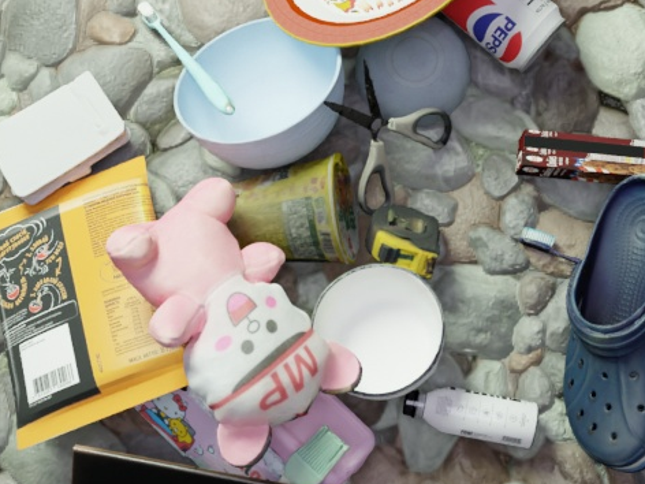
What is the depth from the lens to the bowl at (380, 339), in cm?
107.3
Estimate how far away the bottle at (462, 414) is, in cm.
108.9
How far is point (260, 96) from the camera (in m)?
1.050
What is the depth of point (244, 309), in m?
0.961
